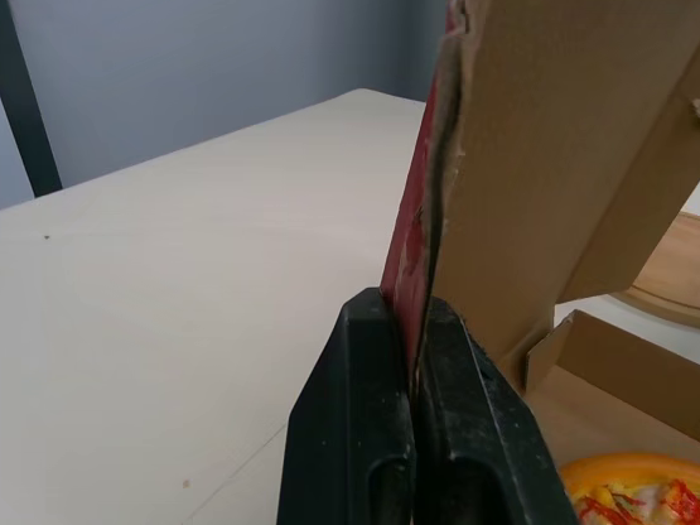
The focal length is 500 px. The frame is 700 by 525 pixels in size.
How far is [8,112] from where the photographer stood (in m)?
0.621

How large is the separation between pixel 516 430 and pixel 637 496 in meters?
0.227

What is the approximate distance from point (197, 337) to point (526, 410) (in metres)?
0.312

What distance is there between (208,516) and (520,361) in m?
0.181

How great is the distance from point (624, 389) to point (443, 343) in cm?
29.1

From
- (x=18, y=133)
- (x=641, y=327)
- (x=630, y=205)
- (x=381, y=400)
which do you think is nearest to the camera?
(x=381, y=400)

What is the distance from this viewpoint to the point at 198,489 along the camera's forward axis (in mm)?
255

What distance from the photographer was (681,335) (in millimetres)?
365

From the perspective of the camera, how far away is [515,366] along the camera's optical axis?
0.919 feet

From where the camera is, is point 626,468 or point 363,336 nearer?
point 363,336

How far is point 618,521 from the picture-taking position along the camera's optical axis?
0.226 meters

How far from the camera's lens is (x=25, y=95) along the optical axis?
62.9 centimetres

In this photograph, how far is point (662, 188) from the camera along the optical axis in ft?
0.800

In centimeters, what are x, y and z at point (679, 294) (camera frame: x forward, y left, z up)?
(39.9, -26.3, -2.6)

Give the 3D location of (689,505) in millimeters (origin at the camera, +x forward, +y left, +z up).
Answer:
(230, -156, -111)

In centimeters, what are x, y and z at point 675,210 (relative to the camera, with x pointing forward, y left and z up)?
(26.0, -17.0, 2.7)

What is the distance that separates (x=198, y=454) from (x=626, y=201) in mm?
254

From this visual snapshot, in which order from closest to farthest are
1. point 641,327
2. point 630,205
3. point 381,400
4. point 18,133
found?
1. point 381,400
2. point 630,205
3. point 641,327
4. point 18,133

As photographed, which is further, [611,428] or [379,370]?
[611,428]

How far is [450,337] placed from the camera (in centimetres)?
7.3

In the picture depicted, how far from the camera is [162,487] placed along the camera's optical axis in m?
0.255

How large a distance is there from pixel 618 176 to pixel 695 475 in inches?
6.01

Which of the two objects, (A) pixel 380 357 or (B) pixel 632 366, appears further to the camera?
(B) pixel 632 366
